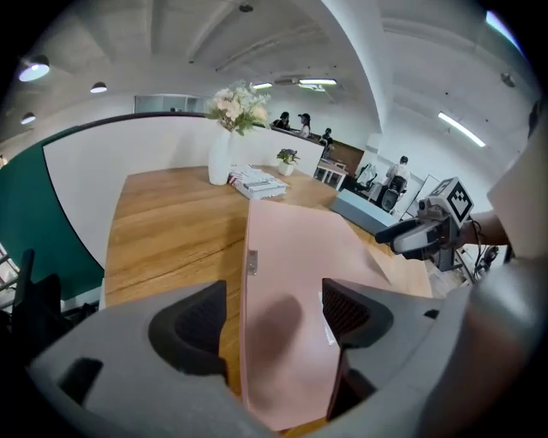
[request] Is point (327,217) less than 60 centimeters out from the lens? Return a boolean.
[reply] True
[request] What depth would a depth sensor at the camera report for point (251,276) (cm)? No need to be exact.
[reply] About 13 centimeters.
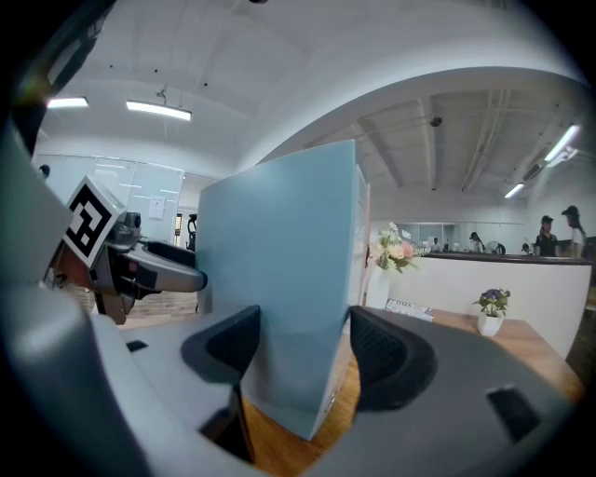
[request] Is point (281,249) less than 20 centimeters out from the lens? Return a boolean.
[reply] True
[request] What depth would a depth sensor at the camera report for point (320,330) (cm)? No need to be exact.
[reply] About 8 centimeters.
